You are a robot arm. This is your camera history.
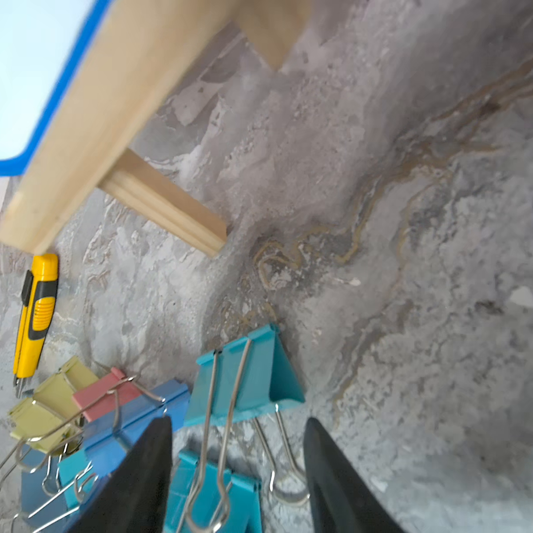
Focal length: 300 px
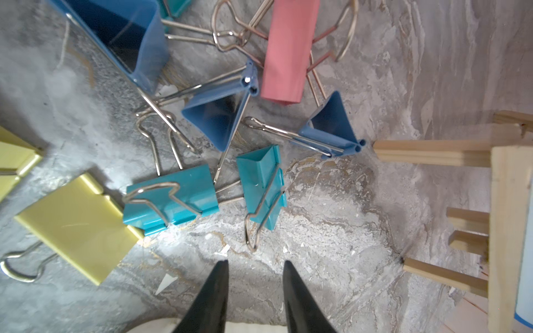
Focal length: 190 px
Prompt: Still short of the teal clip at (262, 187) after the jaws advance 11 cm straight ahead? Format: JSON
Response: {"result": false}

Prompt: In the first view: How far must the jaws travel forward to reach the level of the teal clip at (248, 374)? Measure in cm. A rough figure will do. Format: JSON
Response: {"result_cm": 3}

